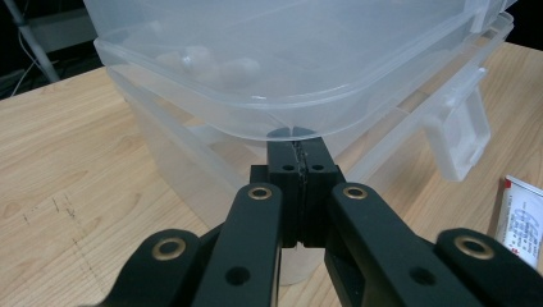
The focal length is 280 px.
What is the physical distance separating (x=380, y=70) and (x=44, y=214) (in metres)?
0.26

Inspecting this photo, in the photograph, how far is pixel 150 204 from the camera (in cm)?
22.6

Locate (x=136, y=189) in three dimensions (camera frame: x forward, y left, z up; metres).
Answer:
(0.235, 0.115, -0.031)

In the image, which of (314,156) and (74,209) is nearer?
(314,156)

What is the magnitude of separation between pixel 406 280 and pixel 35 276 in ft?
0.76

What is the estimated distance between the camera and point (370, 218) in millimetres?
66

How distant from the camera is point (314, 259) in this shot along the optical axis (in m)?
0.19

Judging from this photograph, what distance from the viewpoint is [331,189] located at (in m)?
0.09

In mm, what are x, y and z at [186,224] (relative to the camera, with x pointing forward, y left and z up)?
(213, 65, -54)

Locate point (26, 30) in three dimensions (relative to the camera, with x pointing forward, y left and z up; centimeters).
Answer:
(118.7, 105.4, 53.2)

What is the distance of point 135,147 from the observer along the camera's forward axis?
0.27m

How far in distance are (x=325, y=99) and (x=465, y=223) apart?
0.639ft

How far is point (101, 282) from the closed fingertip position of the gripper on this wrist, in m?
0.16

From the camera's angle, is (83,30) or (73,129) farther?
(83,30)

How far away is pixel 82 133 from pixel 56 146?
0.083 ft

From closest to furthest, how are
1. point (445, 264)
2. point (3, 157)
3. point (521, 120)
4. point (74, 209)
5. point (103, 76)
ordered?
point (445, 264) < point (74, 209) < point (3, 157) < point (521, 120) < point (103, 76)

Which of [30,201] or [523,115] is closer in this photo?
[30,201]

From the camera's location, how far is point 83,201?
0.740 feet

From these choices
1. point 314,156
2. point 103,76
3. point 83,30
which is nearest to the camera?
point 314,156

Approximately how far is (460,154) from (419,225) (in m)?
0.07

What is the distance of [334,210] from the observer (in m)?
0.07

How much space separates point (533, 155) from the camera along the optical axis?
275 millimetres

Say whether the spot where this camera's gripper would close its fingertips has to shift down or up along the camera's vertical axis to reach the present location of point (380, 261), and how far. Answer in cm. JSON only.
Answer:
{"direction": "down", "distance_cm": 1.9}

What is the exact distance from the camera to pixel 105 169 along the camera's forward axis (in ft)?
0.82

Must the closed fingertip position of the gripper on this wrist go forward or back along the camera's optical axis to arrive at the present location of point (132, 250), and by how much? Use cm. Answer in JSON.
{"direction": "forward", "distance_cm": 8.6}

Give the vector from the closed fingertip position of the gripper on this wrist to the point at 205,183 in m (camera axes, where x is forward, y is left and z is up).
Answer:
(0.066, 0.052, -0.017)

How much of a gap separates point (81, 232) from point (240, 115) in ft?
0.60
